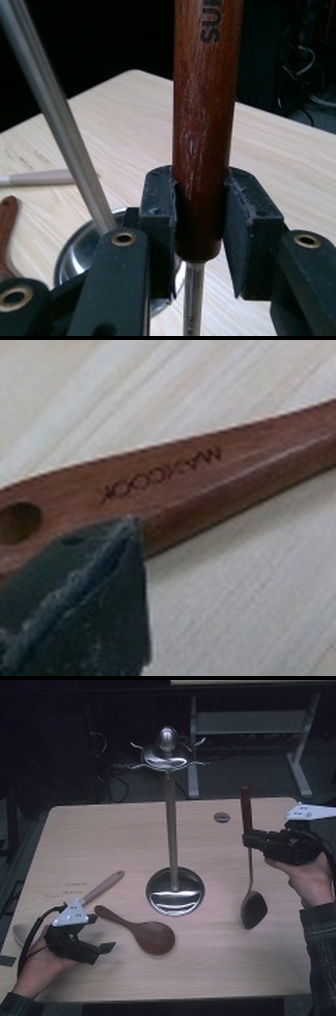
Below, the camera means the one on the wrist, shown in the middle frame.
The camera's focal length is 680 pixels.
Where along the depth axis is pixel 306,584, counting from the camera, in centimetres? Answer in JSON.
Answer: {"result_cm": 13.8}
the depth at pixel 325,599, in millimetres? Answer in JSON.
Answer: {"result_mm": 135}
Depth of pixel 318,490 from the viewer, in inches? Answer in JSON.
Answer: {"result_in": 5.8}
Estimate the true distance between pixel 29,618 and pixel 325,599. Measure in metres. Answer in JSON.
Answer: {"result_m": 0.079}
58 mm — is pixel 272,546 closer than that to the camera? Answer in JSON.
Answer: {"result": false}
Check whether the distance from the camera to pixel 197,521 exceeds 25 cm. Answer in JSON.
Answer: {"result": false}
